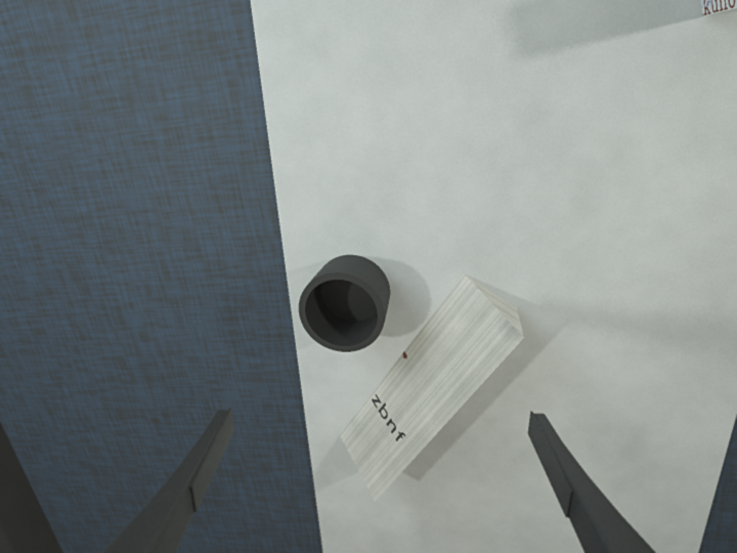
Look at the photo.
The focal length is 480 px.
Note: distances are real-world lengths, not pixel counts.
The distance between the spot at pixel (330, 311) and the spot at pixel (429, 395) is 0.081 m.
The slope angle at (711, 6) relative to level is 90°.
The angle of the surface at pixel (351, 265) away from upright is 2°.
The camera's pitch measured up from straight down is 24°.
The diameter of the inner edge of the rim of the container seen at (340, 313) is 0.042 m.
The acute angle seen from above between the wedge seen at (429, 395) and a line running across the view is 59°.
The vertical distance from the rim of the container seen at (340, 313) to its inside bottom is 0.030 m.
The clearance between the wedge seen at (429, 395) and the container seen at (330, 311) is 0.026 m.
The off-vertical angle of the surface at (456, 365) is 46°.
